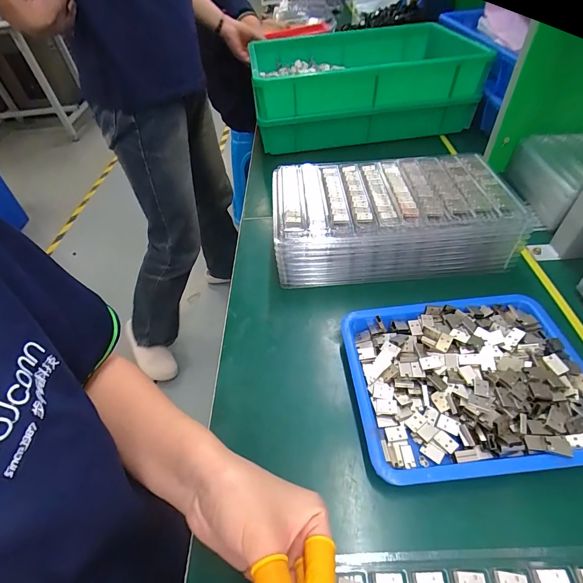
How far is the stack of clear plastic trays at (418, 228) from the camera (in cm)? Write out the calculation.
Edges: (273, 233), (533, 214)
Physical span ≈ 35.4 cm
Span in pixels = √((533 − 273)² + (233 − 214)²) = 261 px
Focal length ≈ 340 px
Depth = focal length × physical span ÷ span in pixels = 340 × 35.4 ÷ 261 = 46.1 cm
